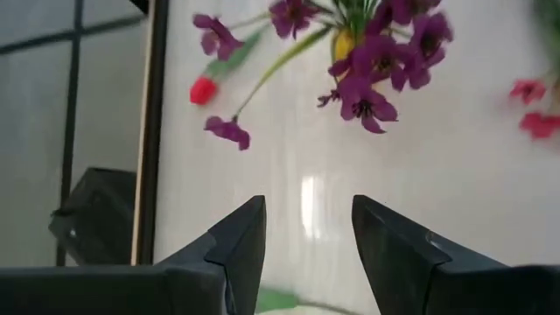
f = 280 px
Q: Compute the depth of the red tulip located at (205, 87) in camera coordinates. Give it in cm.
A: 44.7 centimetres
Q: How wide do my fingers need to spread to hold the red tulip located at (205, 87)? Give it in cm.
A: 4.7 centimetres
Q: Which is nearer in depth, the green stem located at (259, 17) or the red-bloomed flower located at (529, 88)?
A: the red-bloomed flower
